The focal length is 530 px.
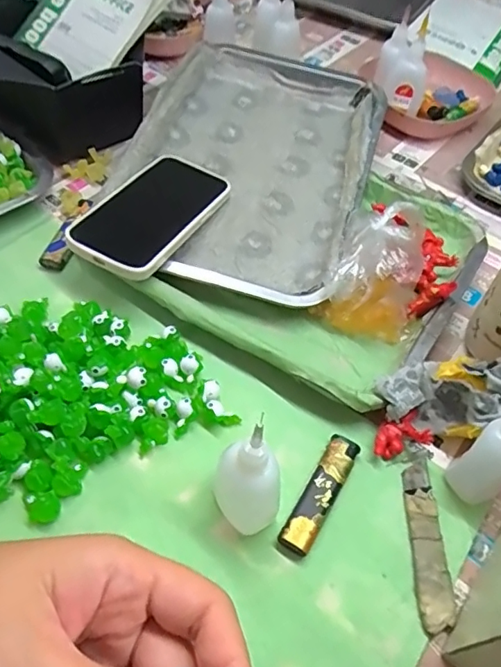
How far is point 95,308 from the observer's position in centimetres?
39.4

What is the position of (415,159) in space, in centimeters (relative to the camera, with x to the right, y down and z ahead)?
(18.2, -19.2, 57.9)

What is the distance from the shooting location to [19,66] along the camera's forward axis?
0.52 metres

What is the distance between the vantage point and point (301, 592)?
0.30 metres

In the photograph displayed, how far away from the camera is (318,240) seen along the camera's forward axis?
17.91 inches

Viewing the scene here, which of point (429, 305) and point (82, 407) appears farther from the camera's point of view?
point (429, 305)

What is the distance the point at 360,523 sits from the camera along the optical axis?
32.0 cm

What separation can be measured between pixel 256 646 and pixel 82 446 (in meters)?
0.15

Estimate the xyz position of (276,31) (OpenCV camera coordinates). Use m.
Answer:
(0.032, -0.367, 0.640)

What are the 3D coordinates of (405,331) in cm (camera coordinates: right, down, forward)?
(12.0, -0.2, 40.7)

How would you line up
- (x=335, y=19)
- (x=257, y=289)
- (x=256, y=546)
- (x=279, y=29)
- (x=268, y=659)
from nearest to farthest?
(x=268, y=659), (x=256, y=546), (x=257, y=289), (x=279, y=29), (x=335, y=19)

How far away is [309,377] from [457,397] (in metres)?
0.10

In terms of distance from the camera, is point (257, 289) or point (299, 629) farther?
point (257, 289)

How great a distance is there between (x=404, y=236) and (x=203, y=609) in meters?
0.32

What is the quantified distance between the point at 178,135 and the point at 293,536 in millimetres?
397

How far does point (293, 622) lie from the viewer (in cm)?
28.7

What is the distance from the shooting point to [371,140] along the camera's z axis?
1.682ft

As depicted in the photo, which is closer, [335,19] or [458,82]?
[458,82]

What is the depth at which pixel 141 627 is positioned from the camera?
6.90 inches

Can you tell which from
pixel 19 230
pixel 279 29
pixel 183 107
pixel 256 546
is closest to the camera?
pixel 256 546

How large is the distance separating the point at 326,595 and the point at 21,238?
376 millimetres

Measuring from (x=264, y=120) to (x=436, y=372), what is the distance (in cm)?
34.3

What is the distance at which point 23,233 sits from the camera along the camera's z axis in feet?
1.54
